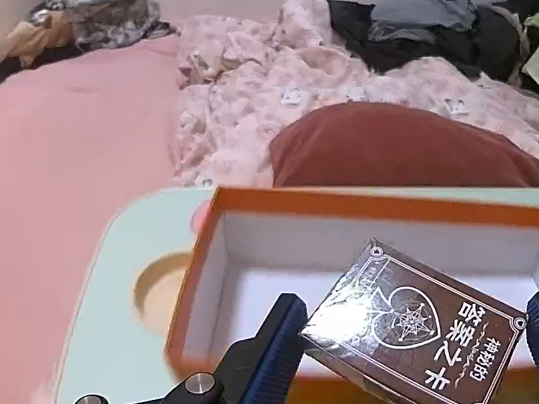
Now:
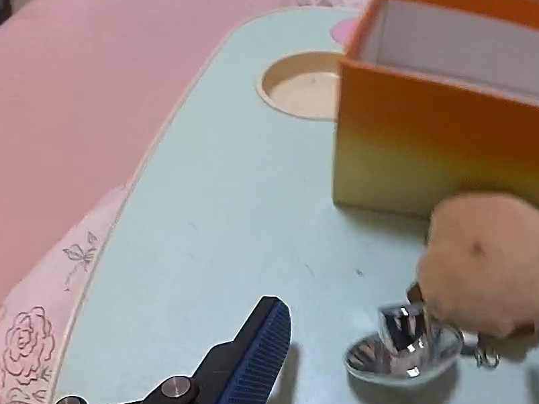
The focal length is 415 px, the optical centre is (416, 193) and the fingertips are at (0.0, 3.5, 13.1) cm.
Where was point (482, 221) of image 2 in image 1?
out of view
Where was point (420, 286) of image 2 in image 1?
out of view
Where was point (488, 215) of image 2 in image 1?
out of view
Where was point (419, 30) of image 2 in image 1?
[257, 235]
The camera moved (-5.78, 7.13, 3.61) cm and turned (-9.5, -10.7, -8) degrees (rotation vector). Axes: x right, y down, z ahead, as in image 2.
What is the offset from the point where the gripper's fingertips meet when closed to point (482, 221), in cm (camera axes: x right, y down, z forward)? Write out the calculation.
In image 1: out of view, so can't triangulate
Depth: about 14.1 cm
Right of the camera = (x - centre x) * depth / focal length = (482 - 416) * 14.1 / 415 = 2.2 cm
Down from the camera = (y - centre y) * depth / focal length = (221 - 193) * 14.1 / 415 = 1.0 cm
Offset = (right, down, depth) - fingertips = (2.2, 1.0, 14.1) - (0.0, 3.5, 13.1) = (2.2, -2.5, 1.0) cm
Between the fingers? no
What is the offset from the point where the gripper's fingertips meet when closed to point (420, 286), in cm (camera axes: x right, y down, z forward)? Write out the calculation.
In image 1: out of view, so can't triangulate
Depth: about 13.7 cm
Right of the camera = (x - centre x) * depth / focal length = (420 - 416) * 13.7 / 415 = 0.1 cm
Down from the camera = (y - centre y) * depth / focal length = (286 - 193) * 13.7 / 415 = 3.1 cm
Offset = (right, down, depth) - fingertips = (0.1, 3.1, 13.7) - (0.0, 3.5, 13.1) = (0.1, -0.4, 0.6) cm
Between the fingers? maybe
